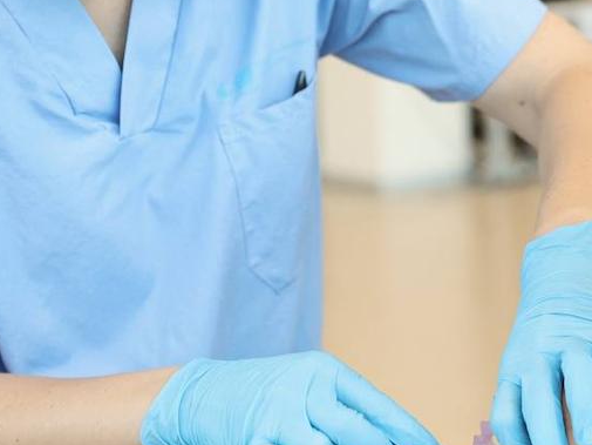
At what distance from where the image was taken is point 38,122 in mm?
1167

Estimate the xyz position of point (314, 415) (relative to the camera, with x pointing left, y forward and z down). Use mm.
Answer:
(-14, 1066, 139)

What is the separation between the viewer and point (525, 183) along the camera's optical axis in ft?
20.1

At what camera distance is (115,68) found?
1219 millimetres

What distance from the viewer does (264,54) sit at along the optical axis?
128 cm

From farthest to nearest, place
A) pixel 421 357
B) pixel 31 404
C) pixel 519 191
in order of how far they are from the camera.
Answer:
1. pixel 519 191
2. pixel 421 357
3. pixel 31 404

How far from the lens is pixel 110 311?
1189 mm

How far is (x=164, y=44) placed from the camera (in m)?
1.24

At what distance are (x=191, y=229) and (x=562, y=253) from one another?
308 mm

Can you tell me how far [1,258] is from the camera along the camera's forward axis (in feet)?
3.76

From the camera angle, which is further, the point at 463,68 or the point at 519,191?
the point at 519,191

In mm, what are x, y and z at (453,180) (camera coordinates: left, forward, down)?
(-685, 6313, -183)

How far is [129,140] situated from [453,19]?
0.36m

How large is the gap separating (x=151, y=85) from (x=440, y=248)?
3.79 metres

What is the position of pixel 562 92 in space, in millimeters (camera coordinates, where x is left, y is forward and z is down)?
(-253, 1364, -124)

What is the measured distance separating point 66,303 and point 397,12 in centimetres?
43

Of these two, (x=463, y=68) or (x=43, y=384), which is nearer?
(x=43, y=384)

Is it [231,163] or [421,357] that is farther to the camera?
[421,357]

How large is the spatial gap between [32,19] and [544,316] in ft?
1.56

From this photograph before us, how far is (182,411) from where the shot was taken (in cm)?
104

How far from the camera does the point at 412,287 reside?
4455 millimetres

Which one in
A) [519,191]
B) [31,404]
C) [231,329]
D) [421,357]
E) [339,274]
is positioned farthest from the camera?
[519,191]

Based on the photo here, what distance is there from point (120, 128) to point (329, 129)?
531cm
